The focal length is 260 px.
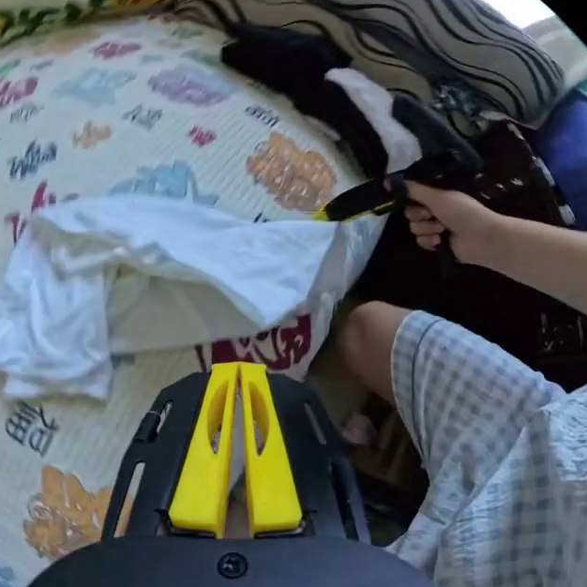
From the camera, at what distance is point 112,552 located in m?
0.027

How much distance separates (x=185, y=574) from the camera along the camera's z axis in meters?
0.028

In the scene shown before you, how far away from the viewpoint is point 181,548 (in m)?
0.033

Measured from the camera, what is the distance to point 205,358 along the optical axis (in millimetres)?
260

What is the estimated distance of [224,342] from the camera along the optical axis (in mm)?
269

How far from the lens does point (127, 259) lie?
0.755 feet

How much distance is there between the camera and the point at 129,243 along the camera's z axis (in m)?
0.234

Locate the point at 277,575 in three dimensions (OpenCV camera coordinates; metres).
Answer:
(0.000, 0.054, 0.032)

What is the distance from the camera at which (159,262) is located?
24.2 cm

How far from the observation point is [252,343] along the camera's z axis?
0.933ft
